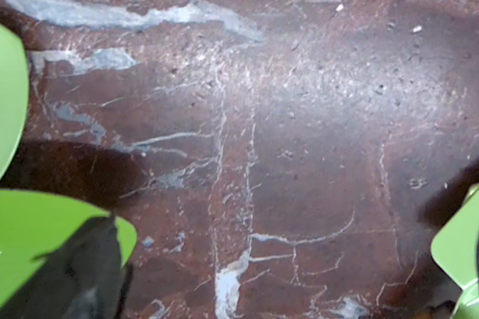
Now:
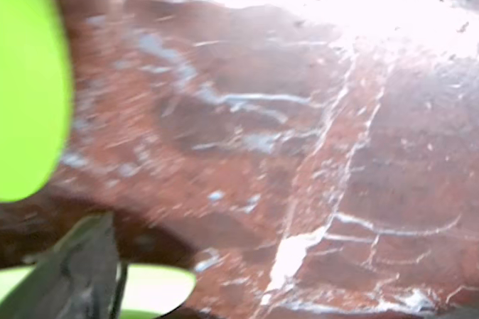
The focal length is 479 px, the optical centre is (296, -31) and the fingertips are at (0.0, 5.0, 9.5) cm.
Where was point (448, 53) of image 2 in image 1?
[291, 69]
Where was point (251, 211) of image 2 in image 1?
[181, 250]
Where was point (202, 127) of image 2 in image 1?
[122, 177]
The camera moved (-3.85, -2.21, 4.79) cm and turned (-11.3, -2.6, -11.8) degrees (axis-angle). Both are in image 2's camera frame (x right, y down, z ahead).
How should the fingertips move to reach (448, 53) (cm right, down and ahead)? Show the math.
Match in image 1: (291, 69)
Lens distortion: small
With the camera's turn undone = (291, 69) rotated by (11.3, 2.6, 11.8) degrees = (302, -27)
Parallax in x = 302 - 448 = -146 px
Pixels from centre = 302 - 296 = 6 px
Depth = (focal length * move right - pixels from centre * move ahead) / parallax = (479 * (-3.85) - 6 * 4.79) / (-146) = (-1844.15 - 28.74) / (-146) = -1872.89 / (-146) = 12.8 cm
Right of the camera = (x - centre x) * depth / focal length = (448 - 296) * 12.8 / 479 = 4.1 cm
Down from the camera = (y - centre y) * depth / focal length = (53 - (-31)) * 12.8 / 479 = 2.2 cm
From the fingertips = (right, down, depth) - fingertips = (4.1, 2.2, 12.8) - (0.0, 5.0, 9.5) = (4.1, -2.8, 3.3) cm
Between the fingers? no
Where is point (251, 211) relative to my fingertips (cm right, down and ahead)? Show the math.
Match in image 1: (181, 250)
Lens distortion: small
With the camera's turn undone = (181, 250) rotated by (11.3, 2.6, 11.8) degrees = (172, 109)
Parallax in y = 109 - 211 = -102 px
Pixels from centre = 109 - (-31) = 140 px
Depth = (focal length * move down - pixels from centre * move ahead) / parallax = (479 * (-2.21) - 140 * 4.79) / (-102) = (-1058.59 - 670.6) / (-102) = -1729.19 / (-102) = 17.0 cm
Right of the camera ≈ -1.6 cm
Down from the camera ≈ 8.0 cm
From the fingertips = (right, down, depth) - fingertips = (-1.6, 8.0, 17.0) - (0.0, 5.0, 9.5) = (-1.6, 3.0, 7.5) cm
Between the fingers? no
